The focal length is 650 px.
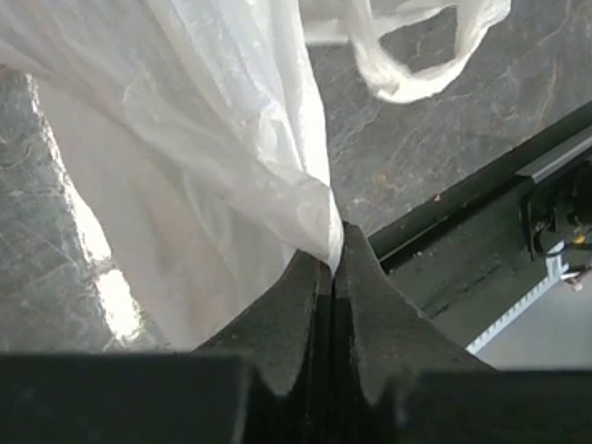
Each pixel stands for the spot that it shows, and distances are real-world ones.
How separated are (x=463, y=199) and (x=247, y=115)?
45.1 cm

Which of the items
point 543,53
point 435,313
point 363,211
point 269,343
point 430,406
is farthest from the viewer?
point 543,53

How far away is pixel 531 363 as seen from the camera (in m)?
0.67

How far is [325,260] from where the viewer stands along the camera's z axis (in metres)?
0.12

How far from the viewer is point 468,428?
32 mm

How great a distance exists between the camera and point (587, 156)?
0.66 metres

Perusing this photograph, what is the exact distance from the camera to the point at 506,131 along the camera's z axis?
572 mm

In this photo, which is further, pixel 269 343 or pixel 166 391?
pixel 269 343

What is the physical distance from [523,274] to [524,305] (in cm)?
3.5

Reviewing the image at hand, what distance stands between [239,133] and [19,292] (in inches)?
9.38

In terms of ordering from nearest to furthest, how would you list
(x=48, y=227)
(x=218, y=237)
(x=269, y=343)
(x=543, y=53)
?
(x=269, y=343) < (x=218, y=237) < (x=48, y=227) < (x=543, y=53)

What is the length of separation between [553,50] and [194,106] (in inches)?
21.89

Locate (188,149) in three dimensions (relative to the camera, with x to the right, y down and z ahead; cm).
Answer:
(-2.2, -1.5, 13.4)

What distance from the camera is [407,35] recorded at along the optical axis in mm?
461

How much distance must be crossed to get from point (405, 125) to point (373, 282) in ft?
1.28

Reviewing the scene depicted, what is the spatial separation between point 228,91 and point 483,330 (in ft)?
1.71

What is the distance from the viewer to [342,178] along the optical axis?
1.481 feet

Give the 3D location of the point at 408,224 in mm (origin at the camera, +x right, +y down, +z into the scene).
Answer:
(89, 2, 512)

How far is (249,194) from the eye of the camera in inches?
5.11

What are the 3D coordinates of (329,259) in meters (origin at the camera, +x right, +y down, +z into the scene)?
(0.006, 0.007, 0.121)

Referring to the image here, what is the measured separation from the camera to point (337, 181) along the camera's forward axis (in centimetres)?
45.0

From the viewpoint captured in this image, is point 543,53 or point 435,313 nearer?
point 435,313

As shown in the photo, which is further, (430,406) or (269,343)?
(269,343)
